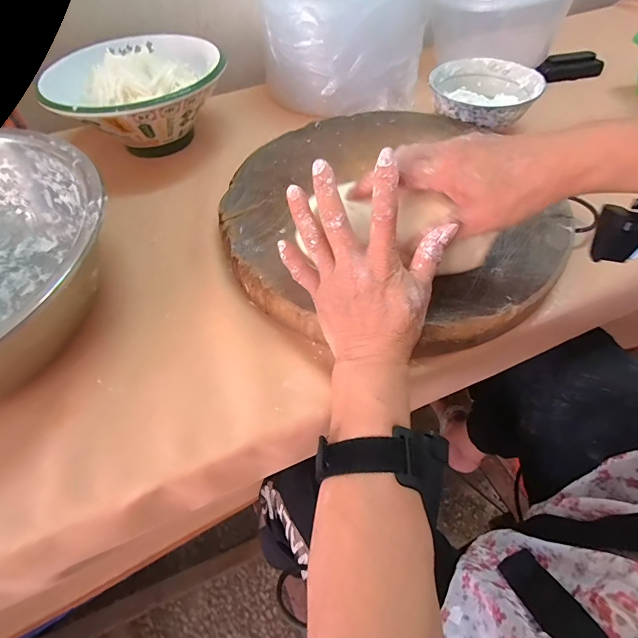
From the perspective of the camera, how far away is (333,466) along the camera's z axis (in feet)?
0.764

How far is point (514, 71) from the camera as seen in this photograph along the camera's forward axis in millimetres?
537

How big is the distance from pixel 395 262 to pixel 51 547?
0.328m

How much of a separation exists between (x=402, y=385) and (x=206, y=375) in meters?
0.165

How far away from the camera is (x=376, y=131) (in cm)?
48.7

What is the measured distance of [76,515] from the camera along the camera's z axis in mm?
267

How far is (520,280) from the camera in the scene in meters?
0.334

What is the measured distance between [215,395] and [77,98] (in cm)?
45.5

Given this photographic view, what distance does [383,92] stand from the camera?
0.558 m

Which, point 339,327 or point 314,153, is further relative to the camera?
point 314,153

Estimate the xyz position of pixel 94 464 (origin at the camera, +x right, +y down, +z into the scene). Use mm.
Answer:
(-169, 110, 284)

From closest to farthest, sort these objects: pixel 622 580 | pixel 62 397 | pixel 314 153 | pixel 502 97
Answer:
pixel 622 580
pixel 62 397
pixel 314 153
pixel 502 97

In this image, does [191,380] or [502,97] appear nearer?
[191,380]

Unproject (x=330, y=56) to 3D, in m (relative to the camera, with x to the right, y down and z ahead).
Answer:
(0.016, -0.362, 0.519)

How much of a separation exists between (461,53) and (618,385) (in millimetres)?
704

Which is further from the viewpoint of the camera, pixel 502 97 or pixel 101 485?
pixel 502 97

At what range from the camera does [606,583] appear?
24.8 cm

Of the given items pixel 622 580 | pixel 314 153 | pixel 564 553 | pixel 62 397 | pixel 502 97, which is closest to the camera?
pixel 622 580

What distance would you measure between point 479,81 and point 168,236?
1.648 ft

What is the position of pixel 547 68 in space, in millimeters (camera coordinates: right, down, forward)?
(383, -421, 634)

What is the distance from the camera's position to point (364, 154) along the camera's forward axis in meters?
0.457

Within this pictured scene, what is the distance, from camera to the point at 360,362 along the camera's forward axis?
26.8cm

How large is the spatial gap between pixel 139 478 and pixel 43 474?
7.5 cm
